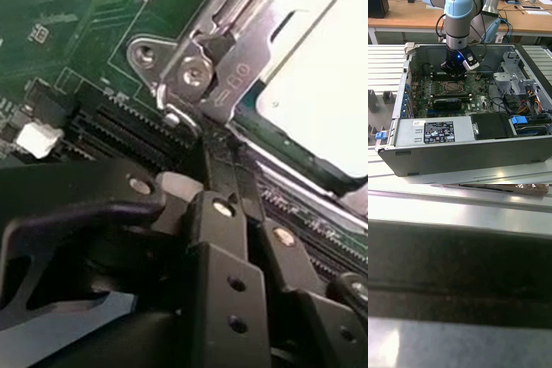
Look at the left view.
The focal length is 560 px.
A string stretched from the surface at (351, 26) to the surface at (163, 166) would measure 2.4 inches.
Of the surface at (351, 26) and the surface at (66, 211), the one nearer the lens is the surface at (66, 211).
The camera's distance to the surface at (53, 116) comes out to 5.5 inches.
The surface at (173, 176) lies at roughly 5.2 inches from the camera.
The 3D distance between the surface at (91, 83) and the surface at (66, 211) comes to 2.6 inches.
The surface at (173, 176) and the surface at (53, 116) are 1.3 inches apart.
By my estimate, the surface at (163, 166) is 6.3 inches from the camera.
